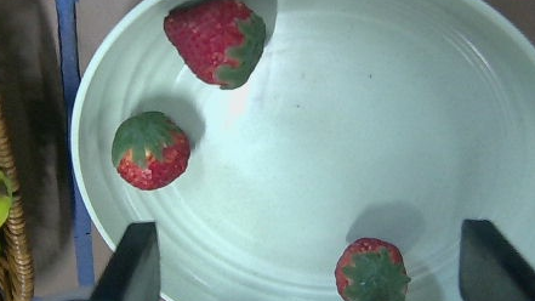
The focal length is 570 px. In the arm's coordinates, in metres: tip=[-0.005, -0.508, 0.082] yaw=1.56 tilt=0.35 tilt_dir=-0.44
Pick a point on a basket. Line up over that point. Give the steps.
Basket: pixel (9, 297)
Where the gripper would land: (328, 102)
Gap right in the image ≈ -0.151 m
Gap up in the image ≈ -0.106 m
Image right, in the arm's axes = (cos(yaw), sin(yaw)) = (cos(1.56), sin(1.56)) = (0.011, 1.000)
Image up, in the arm's axes = (-sin(yaw), cos(yaw)) = (-1.000, 0.011)
Move = gap right × image right + gap up × image up = -0.151 × (0.011, 1.000) + (-0.106) × (-1.000, 0.011) = (0.104, -0.152) m
Goal = tip + move = (-0.005, -0.508) + (0.104, -0.152) = (0.099, -0.660) m
Length of the move = √(0.104² + (-0.152)²) = 0.184 m
Lined up before the move (within 0.02 m)? 0.184 ≥ 0.02, so no
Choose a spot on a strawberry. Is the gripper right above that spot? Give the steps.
Strawberry: pixel (218, 34)
Where the gripper would land: (328, 102)
Gap right in the image ≈ -0.036 m
Gap up in the image ≈ 0.037 m
Image right, in the arm's axes = (cos(yaw), sin(yaw)) = (cos(1.56), sin(1.56)) = (0.011, 1.000)
Image up, in the arm's axes = (-sin(yaw), cos(yaw)) = (-1.000, 0.011)
Move = gap right × image right + gap up × image up = -0.036 × (0.011, 1.000) + 0.037 × (-1.000, 0.011) = (-0.037, -0.036) m
Goal = tip + move = (-0.005, -0.508) + (-0.037, -0.036) = (-0.042, -0.544) m
Length of the move = √((-0.037)² + (-0.036)²) = 0.052 m
Lined up (within 0.02 m)? 0.052 ≥ 0.02, so no
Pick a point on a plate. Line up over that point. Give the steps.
Plate: pixel (397, 113)
Where the gripper would land: (328, 102)
Gap right in the image ≈ 0.027 m
Gap up in the image ≈ -0.004 m
Image right, in the arm's axes = (cos(yaw), sin(yaw)) = (cos(1.56), sin(1.56)) = (0.011, 1.000)
Image up, in the arm's axes = (-sin(yaw), cos(yaw)) = (-1.000, 0.011)
Move = gap right × image right + gap up × image up = 0.027 × (0.011, 1.000) + (-0.004) × (-1.000, 0.011) = (0.004, 0.027) m
Goal = tip + move = (-0.005, -0.508) + (0.004, 0.027) = (-0.001, -0.481) m
Length of the move = √(0.004² + 0.027²) = 0.027 m
Lined up before the move (within 0.02 m)? 0.027 ≥ 0.02, so no
